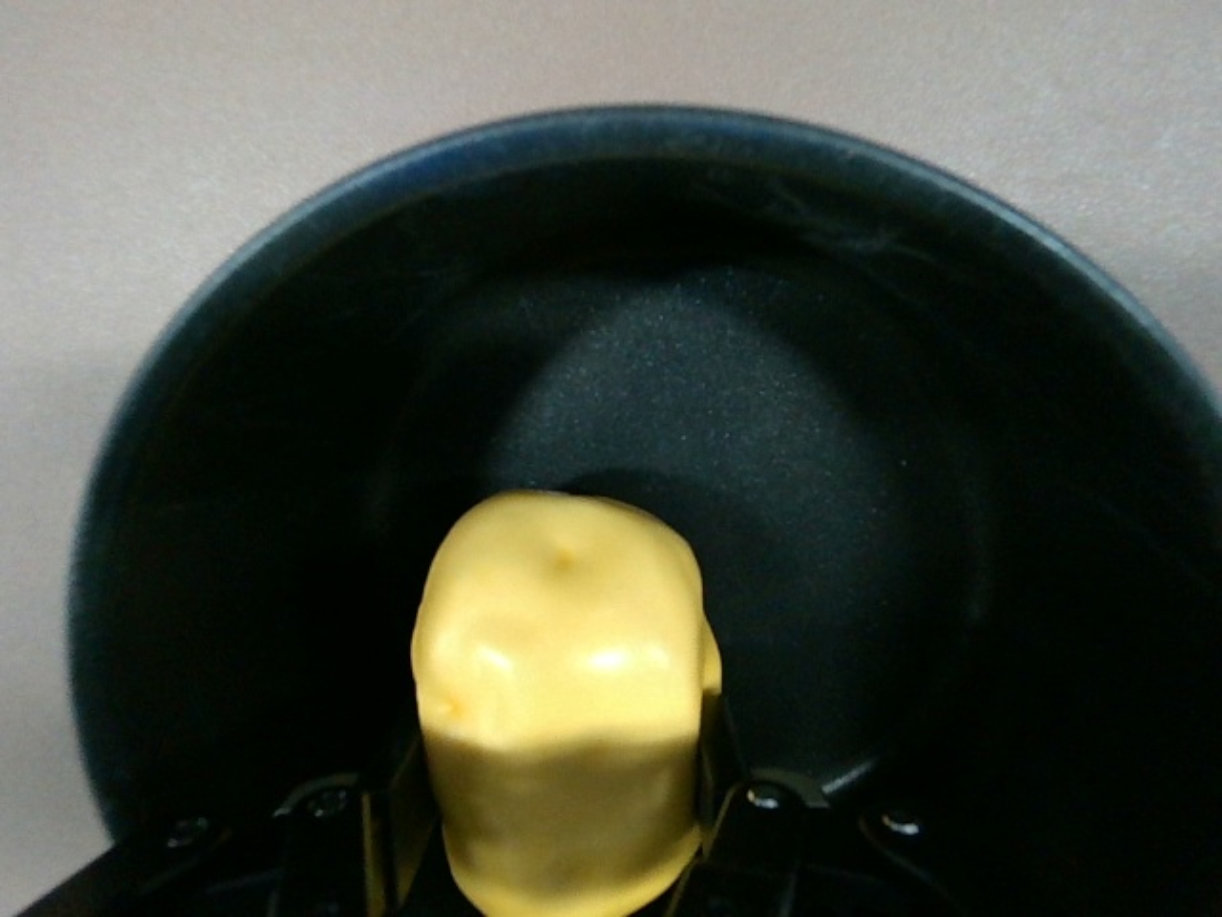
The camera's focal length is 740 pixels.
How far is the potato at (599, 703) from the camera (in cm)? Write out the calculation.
Real size ≈ 5.8 cm
Edges: (417, 703), (713, 703)
Size in pixels = 713 − 417 = 296 px
Depth = focal length × real size ÷ size in pixels = 740 × 5.8 ÷ 296 = 14.5 cm
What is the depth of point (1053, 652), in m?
0.15
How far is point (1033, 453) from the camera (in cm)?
14.4
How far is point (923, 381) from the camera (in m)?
0.17
